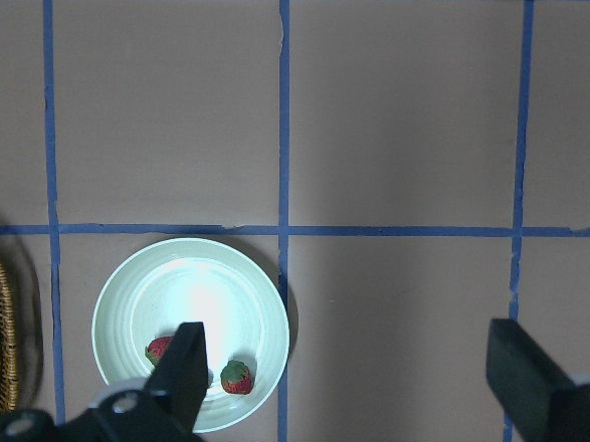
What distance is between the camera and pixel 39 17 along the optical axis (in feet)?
1.586

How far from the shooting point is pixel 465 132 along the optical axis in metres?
0.469

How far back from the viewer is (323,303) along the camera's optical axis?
0.491 meters

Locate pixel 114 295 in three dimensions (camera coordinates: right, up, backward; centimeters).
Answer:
(-18.4, -7.6, -48.5)

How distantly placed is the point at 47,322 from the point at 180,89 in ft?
0.935

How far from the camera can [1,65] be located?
49.0 centimetres

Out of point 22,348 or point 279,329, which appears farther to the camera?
point 22,348

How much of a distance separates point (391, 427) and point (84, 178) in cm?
41.6

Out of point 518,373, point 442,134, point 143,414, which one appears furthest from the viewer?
point 442,134

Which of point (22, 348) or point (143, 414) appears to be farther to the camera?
point (22, 348)

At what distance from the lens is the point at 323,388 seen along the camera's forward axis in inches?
19.60

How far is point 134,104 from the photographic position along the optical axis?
1.593ft

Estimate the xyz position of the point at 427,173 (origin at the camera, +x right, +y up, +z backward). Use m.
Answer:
(0.135, 0.049, -0.475)

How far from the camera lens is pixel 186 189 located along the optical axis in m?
0.489

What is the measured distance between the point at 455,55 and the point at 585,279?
0.875ft

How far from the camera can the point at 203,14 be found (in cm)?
47.4

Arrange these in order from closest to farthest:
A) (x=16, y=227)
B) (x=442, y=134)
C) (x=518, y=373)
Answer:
(x=518, y=373) → (x=442, y=134) → (x=16, y=227)

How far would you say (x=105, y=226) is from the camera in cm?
49.7

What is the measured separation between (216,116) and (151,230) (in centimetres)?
13.7

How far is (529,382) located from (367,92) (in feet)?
1.298

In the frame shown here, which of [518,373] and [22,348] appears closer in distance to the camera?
[518,373]

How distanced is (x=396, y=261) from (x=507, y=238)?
0.116 m

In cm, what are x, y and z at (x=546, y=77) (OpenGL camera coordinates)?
(25.2, 14.4, -46.1)
